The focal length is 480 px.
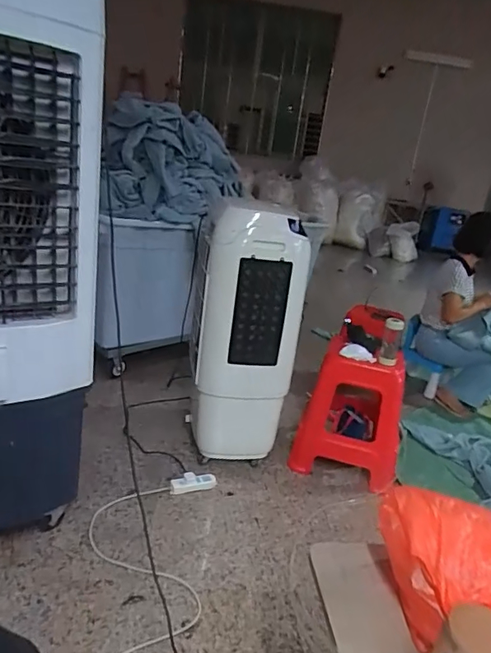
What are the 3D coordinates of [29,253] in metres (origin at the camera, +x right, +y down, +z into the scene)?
(-0.512, -0.173, 1.132)

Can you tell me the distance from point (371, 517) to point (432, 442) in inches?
27.29

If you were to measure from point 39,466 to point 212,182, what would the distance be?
166.8 centimetres

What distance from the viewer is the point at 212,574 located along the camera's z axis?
1.40 m

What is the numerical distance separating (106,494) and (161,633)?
1.755 ft

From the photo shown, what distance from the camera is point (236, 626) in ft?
4.11

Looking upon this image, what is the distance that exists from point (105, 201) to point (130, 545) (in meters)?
1.50

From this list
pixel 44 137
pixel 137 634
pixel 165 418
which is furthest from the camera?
pixel 165 418

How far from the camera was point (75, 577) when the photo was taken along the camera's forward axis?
4.355 feet

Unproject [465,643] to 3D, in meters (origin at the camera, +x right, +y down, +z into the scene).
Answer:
(0.262, 0.380, 0.572)

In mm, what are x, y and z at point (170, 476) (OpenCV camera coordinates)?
(-277, 553, 1759)

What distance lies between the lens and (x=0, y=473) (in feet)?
4.11

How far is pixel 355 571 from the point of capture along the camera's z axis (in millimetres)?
792

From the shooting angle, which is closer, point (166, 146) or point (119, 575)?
point (119, 575)

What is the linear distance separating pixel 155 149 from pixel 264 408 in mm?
1278

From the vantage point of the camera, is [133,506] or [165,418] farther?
[165,418]

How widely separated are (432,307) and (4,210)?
6.907 feet

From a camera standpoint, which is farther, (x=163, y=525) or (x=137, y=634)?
(x=163, y=525)

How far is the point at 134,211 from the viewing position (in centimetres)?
211.7

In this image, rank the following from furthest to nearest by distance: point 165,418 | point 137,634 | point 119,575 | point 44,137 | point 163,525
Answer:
point 165,418 > point 163,525 > point 119,575 > point 137,634 > point 44,137

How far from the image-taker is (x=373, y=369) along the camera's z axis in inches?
71.56

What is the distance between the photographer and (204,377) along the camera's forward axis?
167.9 cm

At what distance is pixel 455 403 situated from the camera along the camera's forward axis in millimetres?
2703
